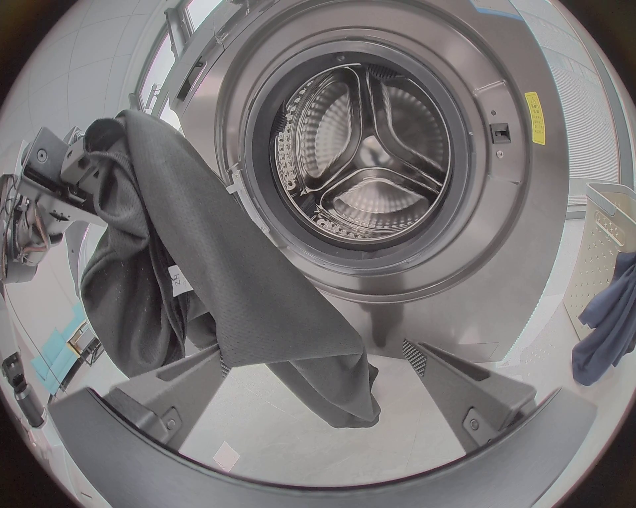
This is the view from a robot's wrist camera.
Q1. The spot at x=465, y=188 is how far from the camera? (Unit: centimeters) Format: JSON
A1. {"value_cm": 14.5}

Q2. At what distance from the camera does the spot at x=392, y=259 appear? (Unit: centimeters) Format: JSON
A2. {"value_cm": 24.1}

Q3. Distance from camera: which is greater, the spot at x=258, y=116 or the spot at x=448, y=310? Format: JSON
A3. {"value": "spot at x=448, y=310"}

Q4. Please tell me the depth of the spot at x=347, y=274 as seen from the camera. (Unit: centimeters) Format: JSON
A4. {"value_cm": 29.9}

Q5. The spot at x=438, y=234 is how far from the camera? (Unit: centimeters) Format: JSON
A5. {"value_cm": 18.7}

